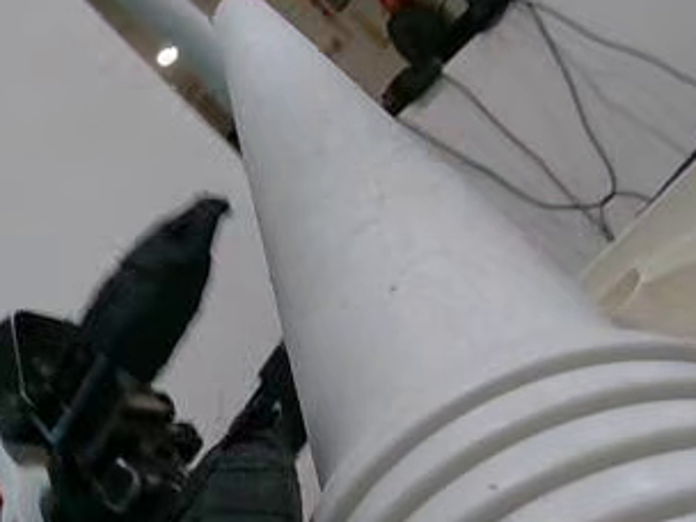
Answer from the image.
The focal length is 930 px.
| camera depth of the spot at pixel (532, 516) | 2.9 in |
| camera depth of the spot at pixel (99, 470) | 9.9 in |
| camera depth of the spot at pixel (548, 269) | 4.6 in |
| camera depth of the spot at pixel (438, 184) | 5.6 in |
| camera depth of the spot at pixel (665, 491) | 2.8 in |
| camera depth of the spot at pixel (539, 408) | 3.1 in |
